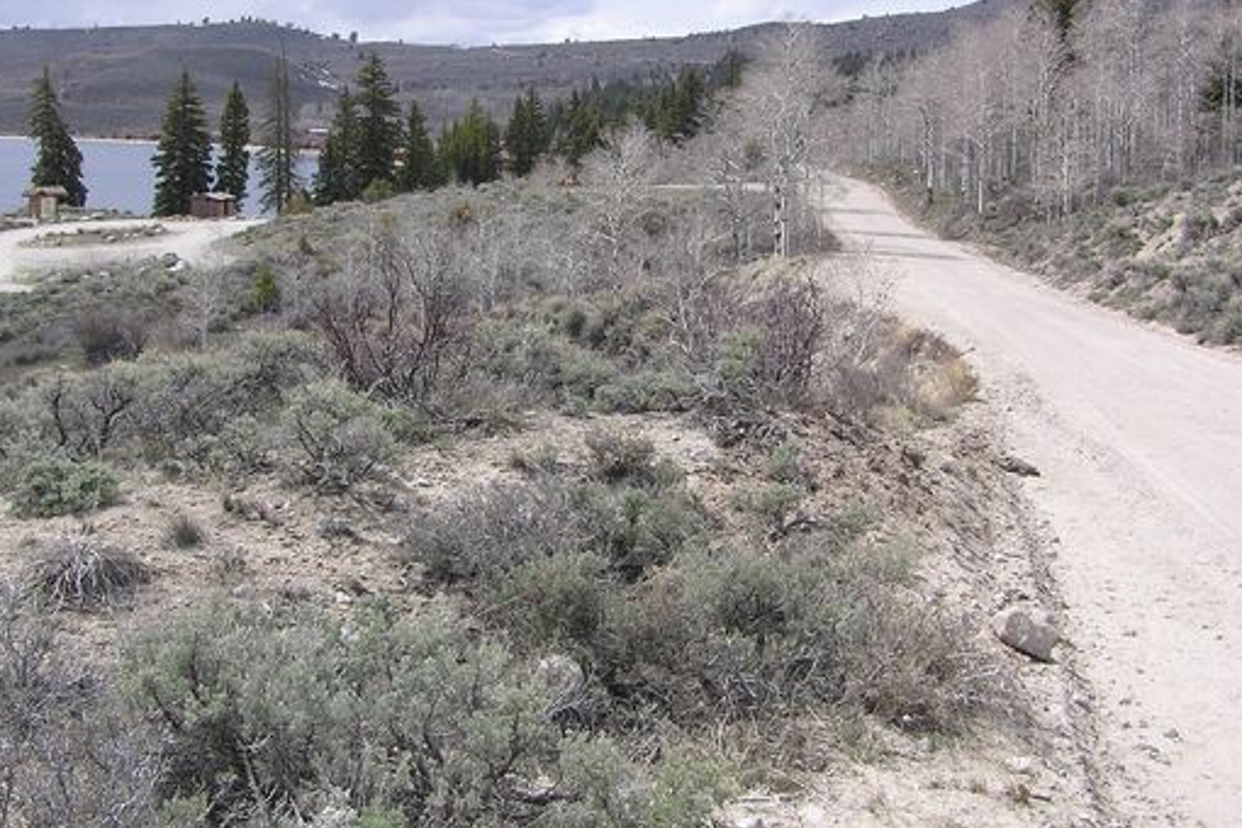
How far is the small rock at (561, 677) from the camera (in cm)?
492.6
